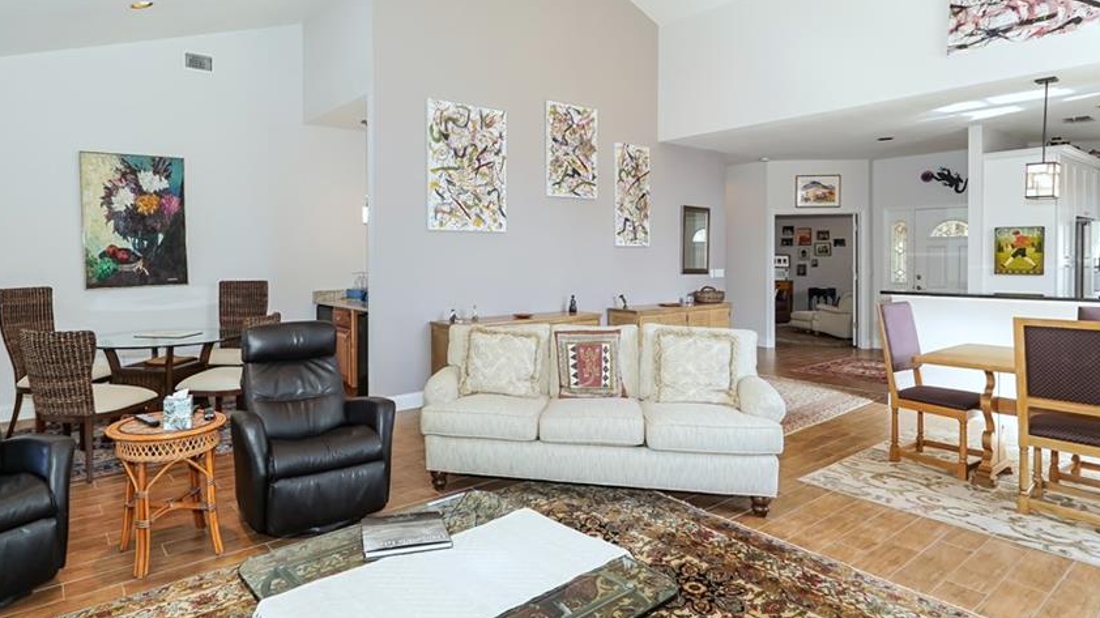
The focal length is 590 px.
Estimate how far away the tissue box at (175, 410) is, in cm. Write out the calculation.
Opposite edges: (177, 390), (177, 431)
Real size ≈ 18.9 cm
Size in pixels = 431 - 390 = 41 px
Depth = focal length * real size / size in pixels = 590 * 18.9 / 41 = 272.0 cm
